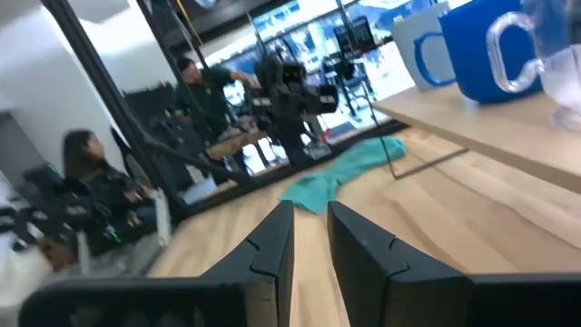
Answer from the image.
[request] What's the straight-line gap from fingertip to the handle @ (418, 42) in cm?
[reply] 29.0
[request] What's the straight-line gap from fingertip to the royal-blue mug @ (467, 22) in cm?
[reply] 23.8
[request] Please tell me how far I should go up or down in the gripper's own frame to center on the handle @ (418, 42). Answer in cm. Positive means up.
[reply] 6.6
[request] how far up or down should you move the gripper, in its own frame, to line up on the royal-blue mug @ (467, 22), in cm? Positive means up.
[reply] 8.0
